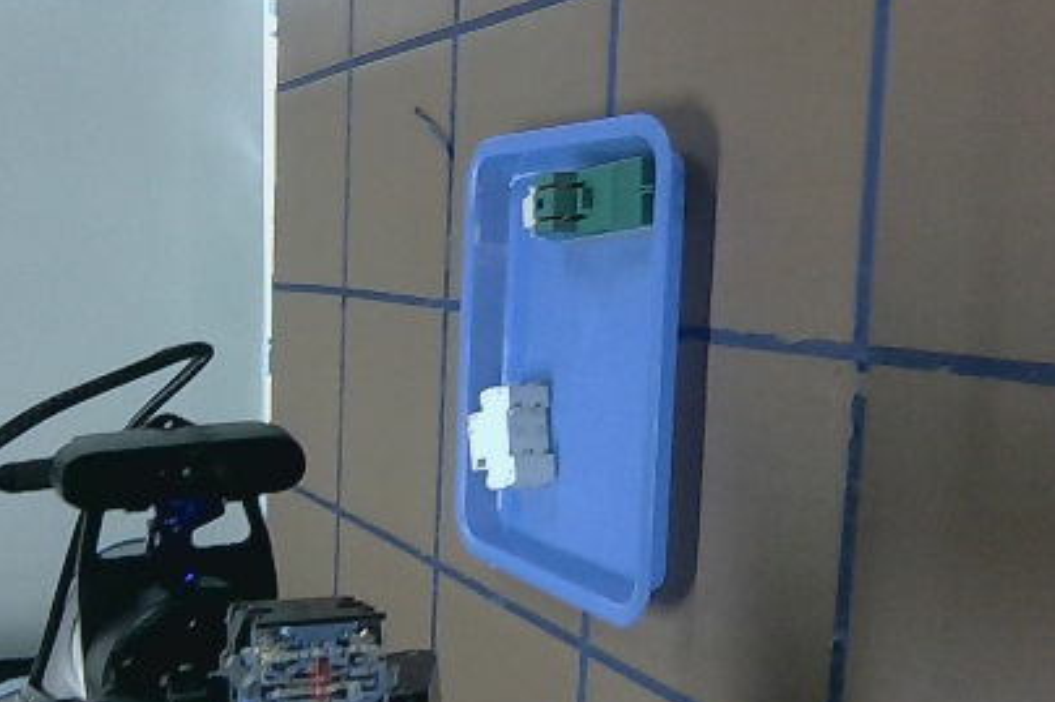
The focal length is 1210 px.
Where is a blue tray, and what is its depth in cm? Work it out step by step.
Position in the image: (573, 314)
Edges: (558, 596), (578, 126)
Size in the image = √((578 − 558)² + (596 − 126)²) = 470 px
Real size ≈ 33.2 cm
Distance from the camera = focal length × real size ÷ size in the image = 1210 × 33.2 ÷ 470 = 85.5 cm
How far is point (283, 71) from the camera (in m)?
1.442
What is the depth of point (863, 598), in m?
0.642
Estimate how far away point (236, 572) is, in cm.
42.2
